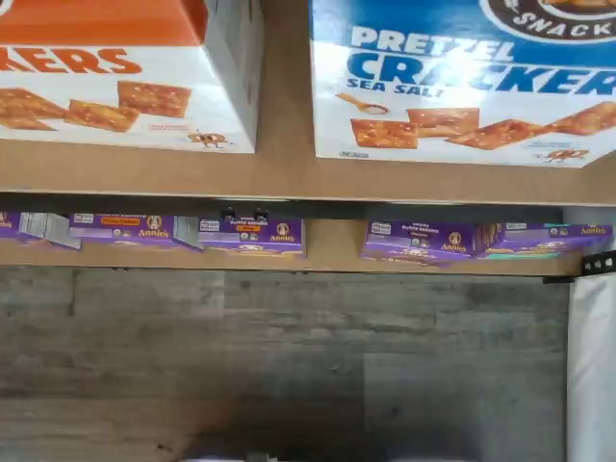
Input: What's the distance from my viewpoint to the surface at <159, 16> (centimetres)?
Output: About 16.2 centimetres.
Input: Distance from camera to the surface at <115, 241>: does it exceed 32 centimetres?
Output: Yes
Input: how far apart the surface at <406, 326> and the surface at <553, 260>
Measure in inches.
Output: Roughly 10.4 inches in a straight line.
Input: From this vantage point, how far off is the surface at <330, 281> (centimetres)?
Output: Depth: 101.6 centimetres.
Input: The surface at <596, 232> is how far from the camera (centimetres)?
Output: Roughly 73.9 centimetres.
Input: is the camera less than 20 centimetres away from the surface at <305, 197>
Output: No
